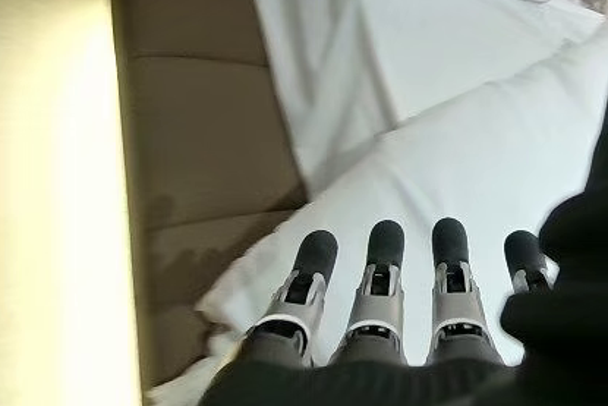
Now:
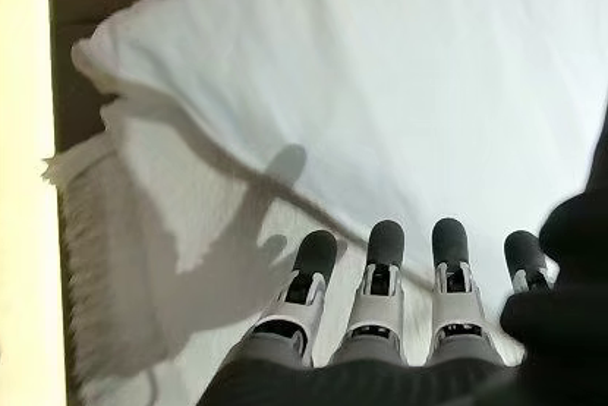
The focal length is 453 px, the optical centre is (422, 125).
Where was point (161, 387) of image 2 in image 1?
out of view
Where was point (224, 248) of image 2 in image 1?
out of view
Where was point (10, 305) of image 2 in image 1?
out of view
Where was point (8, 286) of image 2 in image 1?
out of view
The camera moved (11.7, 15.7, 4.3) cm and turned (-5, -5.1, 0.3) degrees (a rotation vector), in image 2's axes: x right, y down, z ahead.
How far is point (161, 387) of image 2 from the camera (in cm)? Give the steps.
Match in image 1: out of view, so can't triangulate
Depth: about 32.0 cm
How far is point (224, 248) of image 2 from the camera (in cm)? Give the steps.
Match in image 1: out of view, so can't triangulate
Depth: about 34.7 cm
